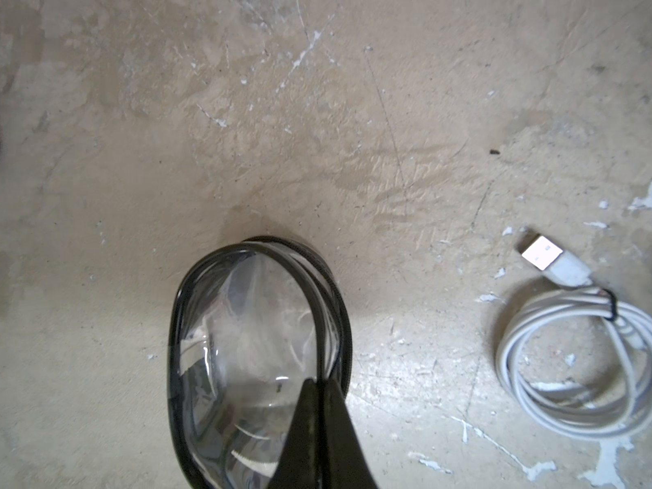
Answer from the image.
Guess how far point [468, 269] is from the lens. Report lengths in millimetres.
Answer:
141
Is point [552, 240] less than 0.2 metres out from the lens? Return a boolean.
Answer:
True
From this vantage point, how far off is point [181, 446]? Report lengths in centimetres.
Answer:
12.6
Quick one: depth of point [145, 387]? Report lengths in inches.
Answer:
6.0
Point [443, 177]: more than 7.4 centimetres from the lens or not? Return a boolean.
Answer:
True
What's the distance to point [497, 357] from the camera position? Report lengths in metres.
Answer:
0.139
